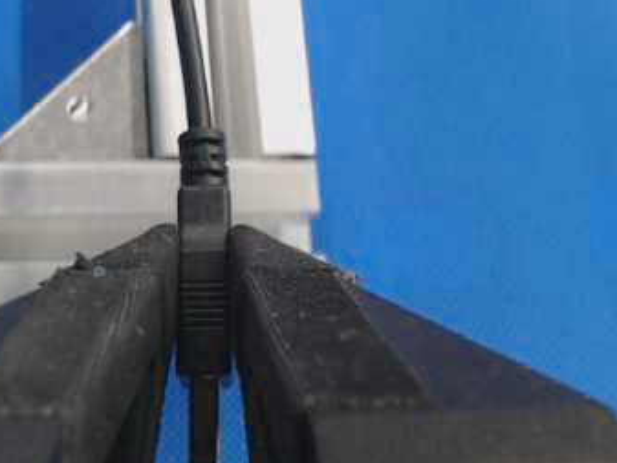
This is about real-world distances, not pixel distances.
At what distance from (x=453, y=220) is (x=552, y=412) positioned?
0.580 feet

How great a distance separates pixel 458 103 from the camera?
262 mm

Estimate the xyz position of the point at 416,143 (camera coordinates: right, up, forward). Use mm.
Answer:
(23, 19, 256)

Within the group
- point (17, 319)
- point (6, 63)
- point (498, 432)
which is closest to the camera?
point (498, 432)

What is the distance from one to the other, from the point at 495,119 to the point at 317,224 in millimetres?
49

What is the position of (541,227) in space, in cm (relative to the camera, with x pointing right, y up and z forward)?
(5.0, 0.1, 25.7)

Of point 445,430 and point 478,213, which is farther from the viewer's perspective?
point 478,213

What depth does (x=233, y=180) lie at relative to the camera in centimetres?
21.9

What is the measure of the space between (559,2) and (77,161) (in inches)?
4.97

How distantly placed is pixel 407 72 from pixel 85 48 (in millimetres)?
71

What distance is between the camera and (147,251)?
5.42 inches

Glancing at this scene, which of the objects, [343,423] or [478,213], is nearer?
[343,423]

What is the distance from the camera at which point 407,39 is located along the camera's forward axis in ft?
0.866

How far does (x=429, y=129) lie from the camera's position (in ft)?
0.846

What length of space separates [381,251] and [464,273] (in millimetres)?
18

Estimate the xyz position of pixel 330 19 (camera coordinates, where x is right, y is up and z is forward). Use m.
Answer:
(0.005, 0.047, 0.261)

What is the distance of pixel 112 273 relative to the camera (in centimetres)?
12.3

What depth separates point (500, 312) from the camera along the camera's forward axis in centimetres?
24.8

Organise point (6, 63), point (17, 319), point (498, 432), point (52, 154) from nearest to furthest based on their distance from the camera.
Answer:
point (498, 432), point (17, 319), point (52, 154), point (6, 63)

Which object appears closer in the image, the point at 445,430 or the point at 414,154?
the point at 445,430

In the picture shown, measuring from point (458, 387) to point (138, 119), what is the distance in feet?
0.479

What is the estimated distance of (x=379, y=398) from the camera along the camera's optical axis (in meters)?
0.080

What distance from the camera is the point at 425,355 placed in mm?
92
